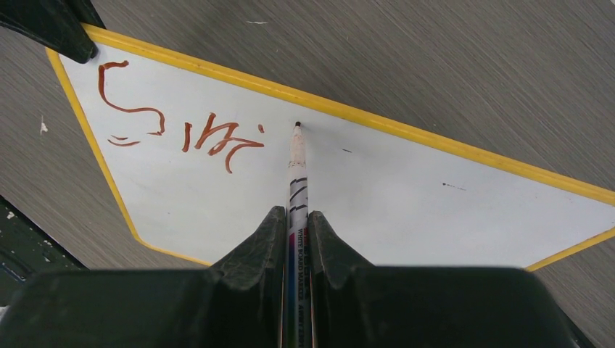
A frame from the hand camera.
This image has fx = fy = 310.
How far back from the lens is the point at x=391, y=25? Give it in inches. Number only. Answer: 15.2
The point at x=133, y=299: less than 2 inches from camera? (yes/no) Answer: Yes.
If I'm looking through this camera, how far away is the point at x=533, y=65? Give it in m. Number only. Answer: 0.395
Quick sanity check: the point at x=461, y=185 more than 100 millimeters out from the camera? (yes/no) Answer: Yes.
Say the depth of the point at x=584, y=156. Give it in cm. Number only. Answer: 40.7
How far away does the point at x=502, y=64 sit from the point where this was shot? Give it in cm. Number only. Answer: 39.4
